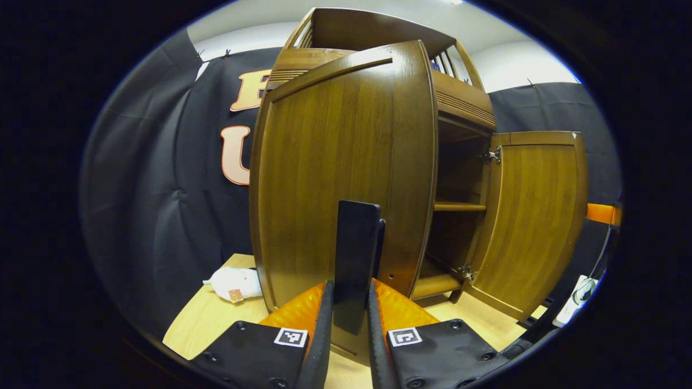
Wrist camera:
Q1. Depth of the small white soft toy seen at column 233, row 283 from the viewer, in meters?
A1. about 0.409 m

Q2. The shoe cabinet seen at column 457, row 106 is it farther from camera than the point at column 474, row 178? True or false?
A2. false

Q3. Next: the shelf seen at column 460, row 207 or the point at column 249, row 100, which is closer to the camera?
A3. the shelf seen at column 460, row 207

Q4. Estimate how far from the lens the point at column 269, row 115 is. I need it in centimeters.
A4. about 27.3 cm

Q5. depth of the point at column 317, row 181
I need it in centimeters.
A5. about 20.7 cm

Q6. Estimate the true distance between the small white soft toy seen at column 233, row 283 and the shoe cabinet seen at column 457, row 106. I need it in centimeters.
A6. about 80.3 cm

